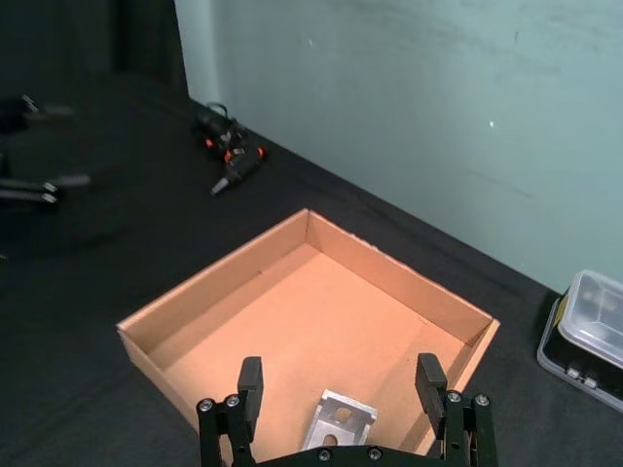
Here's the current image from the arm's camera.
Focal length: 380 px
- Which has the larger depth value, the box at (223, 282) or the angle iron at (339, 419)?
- The box.
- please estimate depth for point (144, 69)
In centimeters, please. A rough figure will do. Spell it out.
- Eighty-five centimetres.
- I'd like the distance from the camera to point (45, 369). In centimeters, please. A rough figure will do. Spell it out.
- Twenty-seven centimetres.
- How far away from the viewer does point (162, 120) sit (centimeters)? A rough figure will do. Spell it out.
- Fifty-nine centimetres.
